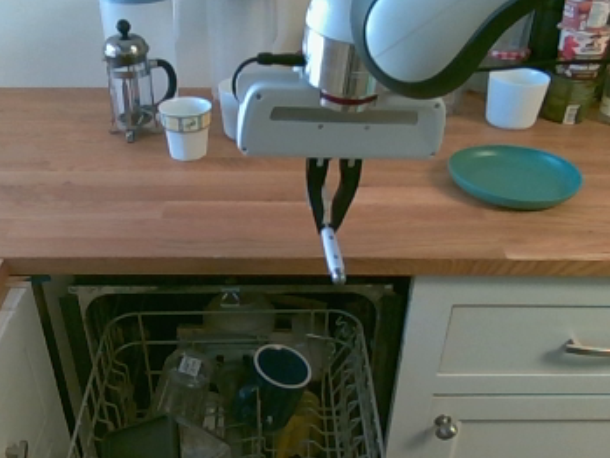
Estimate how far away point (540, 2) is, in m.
0.423
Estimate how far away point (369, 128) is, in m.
0.659
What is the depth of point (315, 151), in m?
0.674
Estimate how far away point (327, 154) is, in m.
0.678
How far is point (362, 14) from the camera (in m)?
0.470
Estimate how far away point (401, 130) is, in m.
0.661
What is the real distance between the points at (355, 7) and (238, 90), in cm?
18.3
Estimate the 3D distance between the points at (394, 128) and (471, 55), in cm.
20.5
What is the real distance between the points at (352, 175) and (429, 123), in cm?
9.1
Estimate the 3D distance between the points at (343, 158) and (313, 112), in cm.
6.2
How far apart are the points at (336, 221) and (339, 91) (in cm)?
16.6
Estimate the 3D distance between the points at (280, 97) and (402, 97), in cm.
16.5
